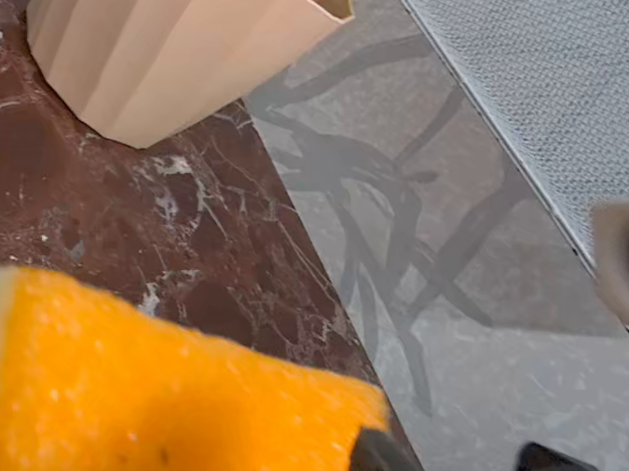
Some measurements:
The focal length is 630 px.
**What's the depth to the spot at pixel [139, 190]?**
18.3 inches.

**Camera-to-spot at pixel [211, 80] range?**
16.4 inches.

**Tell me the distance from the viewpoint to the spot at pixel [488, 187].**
27.1 inches.

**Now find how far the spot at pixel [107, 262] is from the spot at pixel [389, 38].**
17.8 inches.

